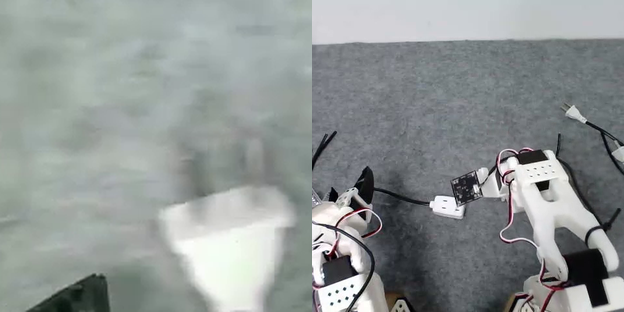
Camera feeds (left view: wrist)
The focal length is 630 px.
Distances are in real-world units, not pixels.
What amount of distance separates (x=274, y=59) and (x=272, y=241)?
0.04 meters

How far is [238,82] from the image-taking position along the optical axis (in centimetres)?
12.3

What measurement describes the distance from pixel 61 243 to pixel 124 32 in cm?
4.7

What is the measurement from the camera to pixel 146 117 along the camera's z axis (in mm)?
125

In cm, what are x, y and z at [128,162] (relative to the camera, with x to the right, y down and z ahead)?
(-0.6, 0.1, 12.8)

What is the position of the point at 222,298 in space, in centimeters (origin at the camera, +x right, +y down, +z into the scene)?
(1.5, 3.3, 14.1)

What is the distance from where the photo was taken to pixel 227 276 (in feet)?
0.46

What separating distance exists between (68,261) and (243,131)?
47 mm

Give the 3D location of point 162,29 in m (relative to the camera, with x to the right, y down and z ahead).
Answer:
(0.001, -0.023, 0.119)

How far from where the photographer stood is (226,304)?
0.467 ft

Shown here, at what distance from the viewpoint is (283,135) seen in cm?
12.8

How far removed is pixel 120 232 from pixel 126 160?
0.02 m

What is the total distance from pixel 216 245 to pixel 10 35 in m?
0.06

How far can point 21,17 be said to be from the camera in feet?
0.38

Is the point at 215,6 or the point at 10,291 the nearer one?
the point at 215,6

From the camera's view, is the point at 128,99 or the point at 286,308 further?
the point at 286,308

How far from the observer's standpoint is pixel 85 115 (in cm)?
12.4

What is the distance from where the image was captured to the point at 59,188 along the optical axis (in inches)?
5.11

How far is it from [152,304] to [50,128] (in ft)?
0.16

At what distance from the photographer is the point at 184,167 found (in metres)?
0.13
